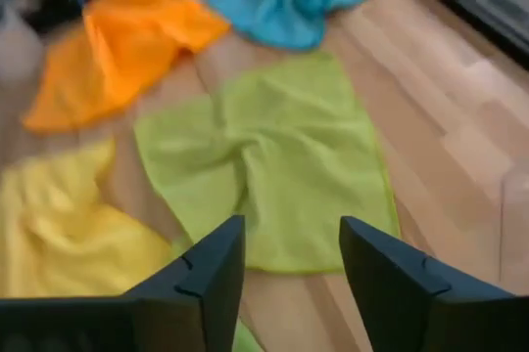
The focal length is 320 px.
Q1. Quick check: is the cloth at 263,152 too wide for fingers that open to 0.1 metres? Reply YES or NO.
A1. YES.

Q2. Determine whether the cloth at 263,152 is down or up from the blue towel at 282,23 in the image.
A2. Down.

